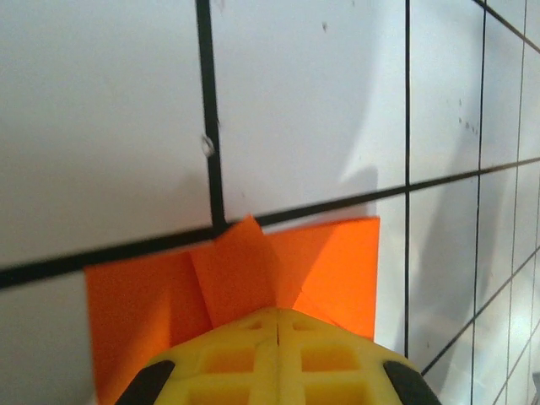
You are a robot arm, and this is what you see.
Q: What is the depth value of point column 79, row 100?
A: ~6.1 centimeters.
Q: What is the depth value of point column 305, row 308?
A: ~10.3 centimeters.
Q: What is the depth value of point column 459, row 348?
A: ~21.2 centimeters.
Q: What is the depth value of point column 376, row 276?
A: ~13.0 centimeters.
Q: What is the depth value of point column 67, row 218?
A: ~6.1 centimeters.
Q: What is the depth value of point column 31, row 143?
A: ~5.6 centimeters.
